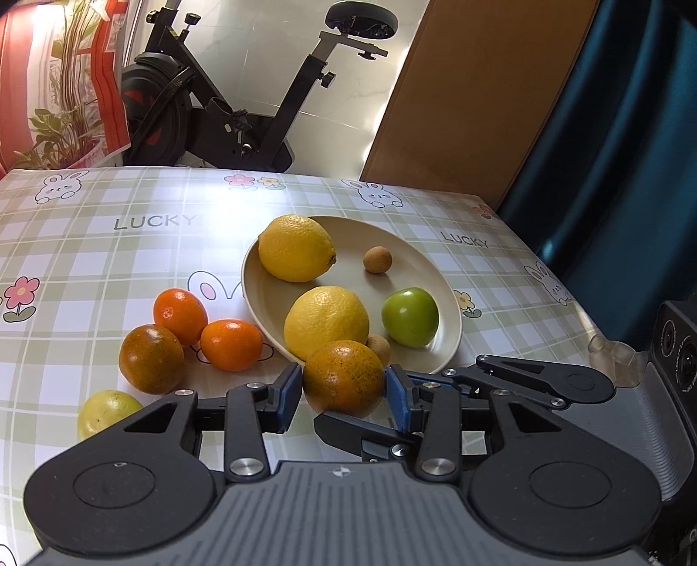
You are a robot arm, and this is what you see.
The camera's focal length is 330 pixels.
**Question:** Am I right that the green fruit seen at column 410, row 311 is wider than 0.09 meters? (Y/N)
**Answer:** N

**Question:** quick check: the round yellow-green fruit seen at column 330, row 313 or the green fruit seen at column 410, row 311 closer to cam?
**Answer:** the round yellow-green fruit

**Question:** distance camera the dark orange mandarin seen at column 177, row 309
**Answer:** 0.193 meters

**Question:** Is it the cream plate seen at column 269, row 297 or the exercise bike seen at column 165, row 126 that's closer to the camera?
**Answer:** the cream plate

